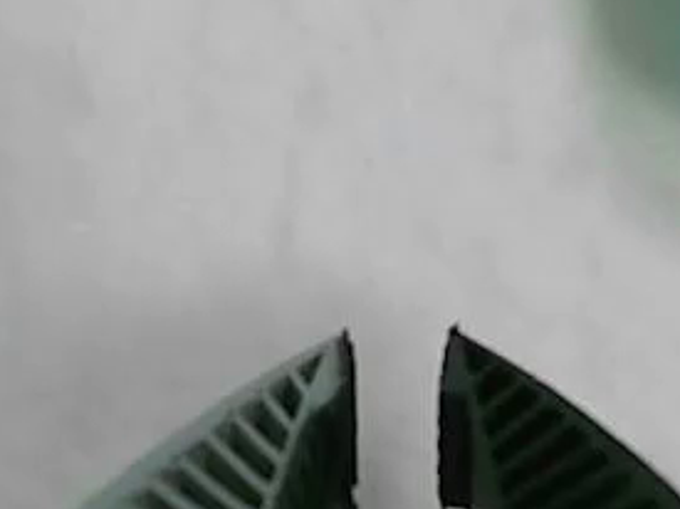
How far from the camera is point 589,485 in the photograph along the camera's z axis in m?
0.103

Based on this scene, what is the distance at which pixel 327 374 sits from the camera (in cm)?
12.8

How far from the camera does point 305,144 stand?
18.4 cm

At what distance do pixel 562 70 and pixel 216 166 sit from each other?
0.059 m

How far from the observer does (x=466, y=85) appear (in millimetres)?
179

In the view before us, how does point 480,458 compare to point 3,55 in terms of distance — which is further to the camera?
point 3,55

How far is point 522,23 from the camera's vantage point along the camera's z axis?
178 millimetres

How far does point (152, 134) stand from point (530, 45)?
0.065 metres

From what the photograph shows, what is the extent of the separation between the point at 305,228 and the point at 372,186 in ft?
0.042

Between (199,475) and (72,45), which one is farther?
(72,45)

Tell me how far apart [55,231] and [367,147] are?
0.179 ft

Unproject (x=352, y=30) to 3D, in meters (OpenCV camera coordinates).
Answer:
(0.002, -0.037, 0.182)

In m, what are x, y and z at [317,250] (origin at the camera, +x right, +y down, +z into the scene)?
(-0.004, -0.001, 0.183)

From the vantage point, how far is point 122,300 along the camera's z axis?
0.621 ft

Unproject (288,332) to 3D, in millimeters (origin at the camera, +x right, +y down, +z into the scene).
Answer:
(-8, 12, 183)

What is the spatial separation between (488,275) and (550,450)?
0.071 metres

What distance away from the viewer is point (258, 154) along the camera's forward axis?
0.607 ft

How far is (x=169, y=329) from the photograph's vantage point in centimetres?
18.7

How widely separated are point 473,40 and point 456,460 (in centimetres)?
8.1

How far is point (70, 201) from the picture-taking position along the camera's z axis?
0.191m
